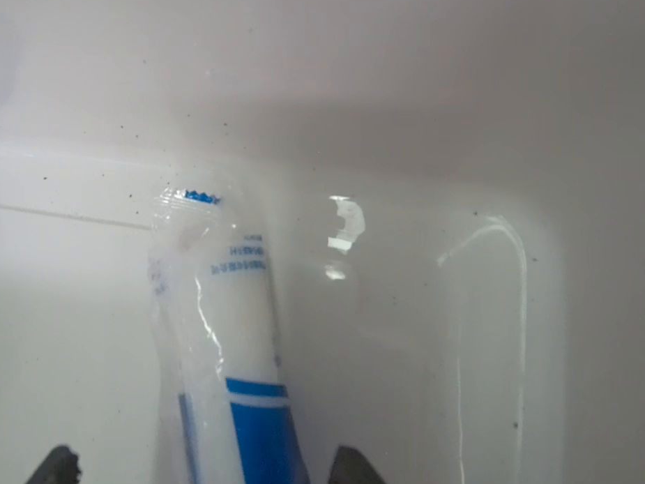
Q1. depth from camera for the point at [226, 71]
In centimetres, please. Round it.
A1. 10

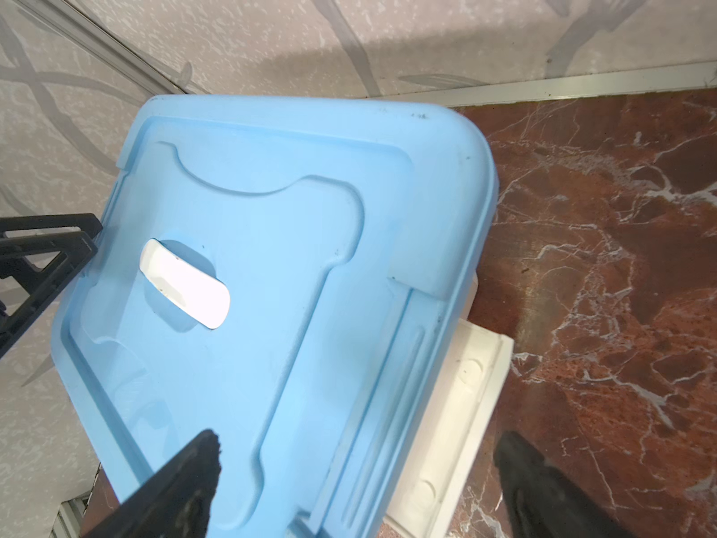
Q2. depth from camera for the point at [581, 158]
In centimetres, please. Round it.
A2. 26

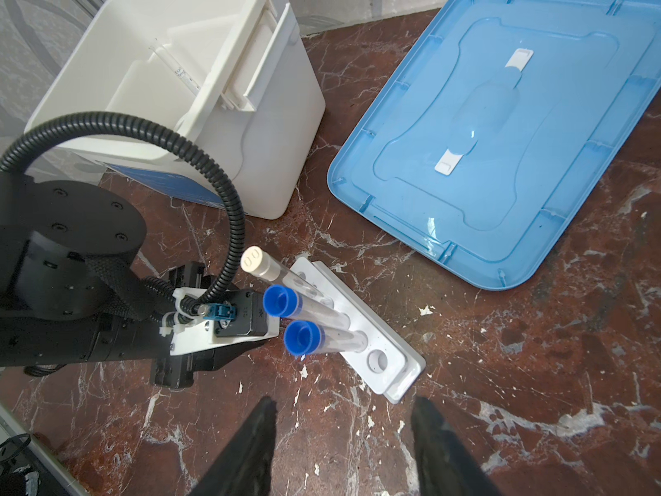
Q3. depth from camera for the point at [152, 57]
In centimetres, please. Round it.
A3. 46

